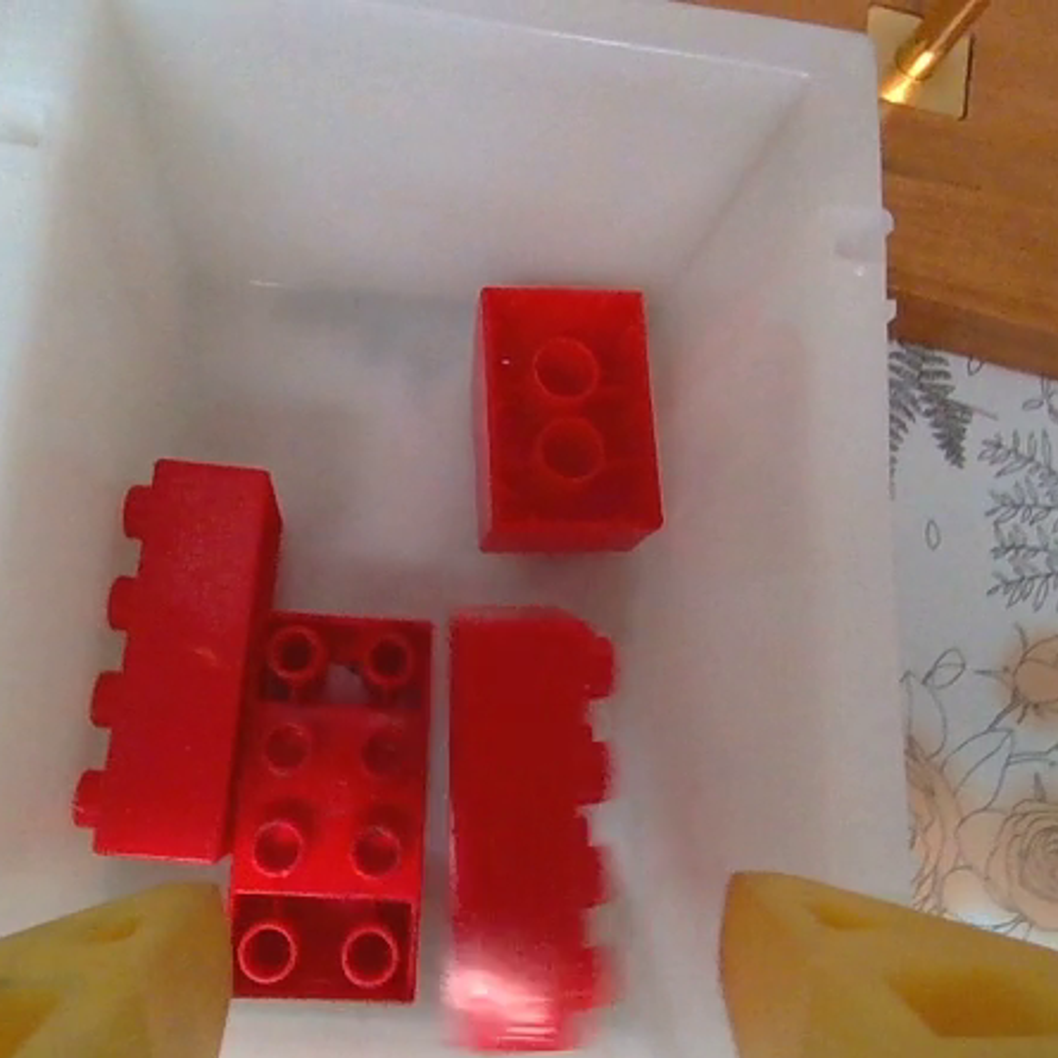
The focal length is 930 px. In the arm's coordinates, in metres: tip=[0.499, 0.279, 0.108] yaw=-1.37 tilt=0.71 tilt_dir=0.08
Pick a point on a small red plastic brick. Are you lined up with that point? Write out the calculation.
Small red plastic brick: at (524, 973)
Spot straight below the gripper: (440, 889)
Offset right in the image ≈ 0.013 m
Offset up in the image ≈ -0.012 m
Image right, in the arm's axes = (cos(yaw), sin(yaw)) = (cos(-1.37), sin(-1.37)) = (0.199, -0.980)
Image up, in the arm's axes = (-sin(yaw), cos(yaw)) = (0.980, 0.199)
Move = offset right × image right + offset up × image up = 0.013 × (0.199, -0.980) + (-0.012) × (0.980, 0.199) = (-0.009, -0.015) m
New position = tip + move = (0.499, 0.279) + (-0.009, -0.015) = (0.490, 0.264) m
Length of the move = √((-0.009)² + (-0.015)²) = 0.017 m
Lined up (within 0.02 m)? 0.017 < 0.02, so yes
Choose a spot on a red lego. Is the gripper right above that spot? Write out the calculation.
Red lego: at (567, 457)
Spot straight below the gripper: (440, 889)
Offset right in the image ≈ 0.025 m
Offset up in the image ≈ 0.076 m
Image right, in the arm's axes = (cos(yaw), sin(yaw)) = (cos(-1.37), sin(-1.37)) = (0.199, -0.980)
Image up, in the arm's axes = (-sin(yaw), cos(yaw)) = (0.980, 0.199)
Move = offset right × image right + offset up × image up = 0.025 × (0.199, -0.980) + 0.076 × (0.980, 0.199) = (0.079, -0.009) m
New position = tip + move = (0.499, 0.279) + (0.079, -0.009) = (0.578, 0.270) m
Length of the move = √(0.079² + (-0.009)²) = 0.080 m
Lined up (within 0.02 m)? 0.080 ≥ 0.02, so no
